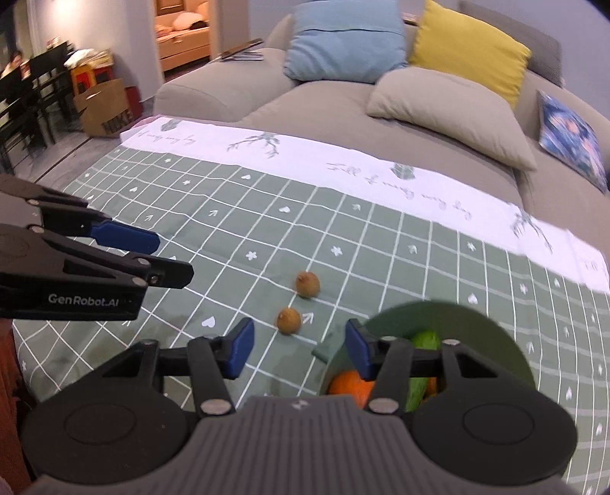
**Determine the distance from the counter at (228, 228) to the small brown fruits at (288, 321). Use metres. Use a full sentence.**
The distance from the counter at (228, 228) to the small brown fruits at (288, 321) is 0.175 metres.

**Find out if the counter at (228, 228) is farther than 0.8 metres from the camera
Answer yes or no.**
no

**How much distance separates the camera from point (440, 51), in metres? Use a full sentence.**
The distance from the camera to point (440, 51) is 0.725 metres.

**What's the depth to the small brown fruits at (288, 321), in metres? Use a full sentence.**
Looking through the camera, the small brown fruits at (288, 321) is about 0.280 metres away.

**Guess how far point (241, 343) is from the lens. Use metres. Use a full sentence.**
Looking through the camera, point (241, 343) is about 0.109 metres away.

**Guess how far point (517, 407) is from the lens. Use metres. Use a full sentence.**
From the viewpoint of this photo, point (517, 407) is 0.044 metres away.

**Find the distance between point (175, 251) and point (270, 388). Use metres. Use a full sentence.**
The actual distance between point (175, 251) and point (270, 388) is close to 0.219 metres.

